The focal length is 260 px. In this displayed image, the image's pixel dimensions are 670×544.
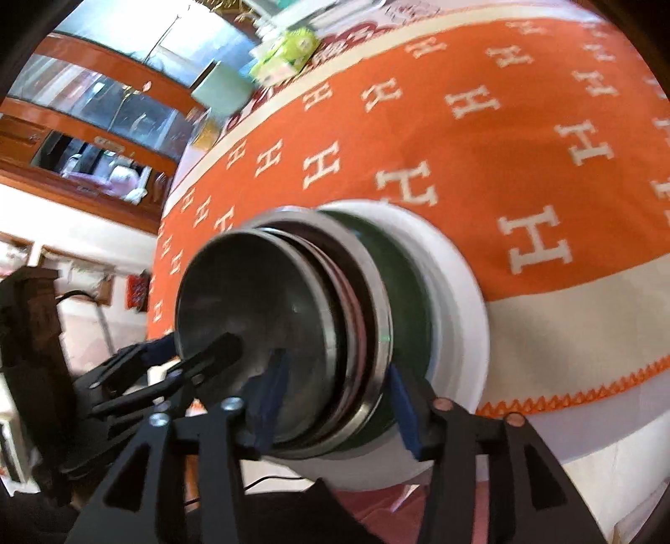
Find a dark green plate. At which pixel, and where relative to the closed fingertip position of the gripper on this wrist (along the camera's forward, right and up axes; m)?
(406, 301), offset (0.005, 0.037, 0.029)

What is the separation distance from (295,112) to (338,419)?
1.261 ft

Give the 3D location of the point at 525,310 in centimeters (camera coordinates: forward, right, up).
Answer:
(12.7, 11.8, -1.4)

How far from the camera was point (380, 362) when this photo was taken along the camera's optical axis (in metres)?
0.103

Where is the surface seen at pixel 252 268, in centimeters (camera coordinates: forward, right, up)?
(13.8, -4.7, 1.1)

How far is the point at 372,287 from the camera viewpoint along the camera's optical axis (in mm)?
108

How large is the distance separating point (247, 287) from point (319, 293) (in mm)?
68

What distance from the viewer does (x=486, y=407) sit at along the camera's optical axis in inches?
5.06

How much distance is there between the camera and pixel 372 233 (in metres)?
0.155

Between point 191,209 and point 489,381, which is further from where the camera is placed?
point 191,209

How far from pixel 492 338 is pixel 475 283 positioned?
0.123 feet

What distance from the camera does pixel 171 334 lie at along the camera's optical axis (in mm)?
163

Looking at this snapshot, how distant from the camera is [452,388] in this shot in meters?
0.128

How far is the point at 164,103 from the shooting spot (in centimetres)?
52.3

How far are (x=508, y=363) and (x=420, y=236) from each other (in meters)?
0.100

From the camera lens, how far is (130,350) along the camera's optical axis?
15.3cm

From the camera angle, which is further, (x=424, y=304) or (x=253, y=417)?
(x=424, y=304)

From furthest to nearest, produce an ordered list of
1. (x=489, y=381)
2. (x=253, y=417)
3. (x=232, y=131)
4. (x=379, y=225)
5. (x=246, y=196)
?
1. (x=232, y=131)
2. (x=246, y=196)
3. (x=379, y=225)
4. (x=489, y=381)
5. (x=253, y=417)
